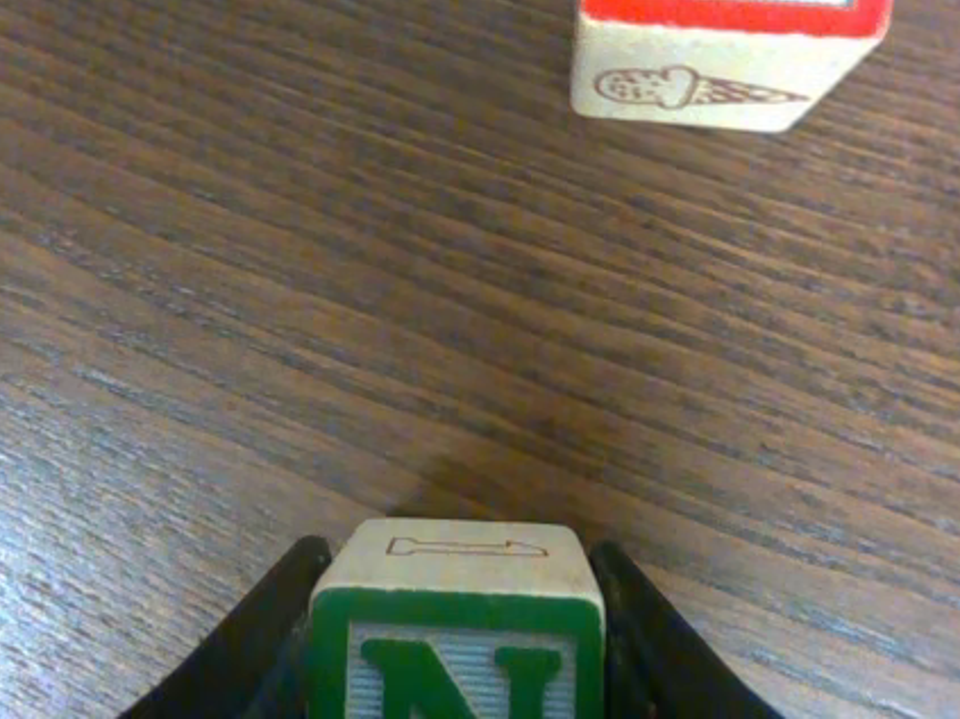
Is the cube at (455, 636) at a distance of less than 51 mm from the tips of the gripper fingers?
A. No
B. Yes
B
